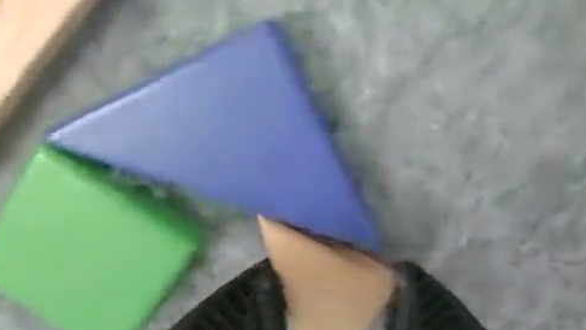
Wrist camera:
estimated width of the green square at (87, 246) = 4 cm
the tan triangle at (327, 312) depth estimate = 12 cm
depth of the purple-blue triangle at (226, 134) = 10 cm
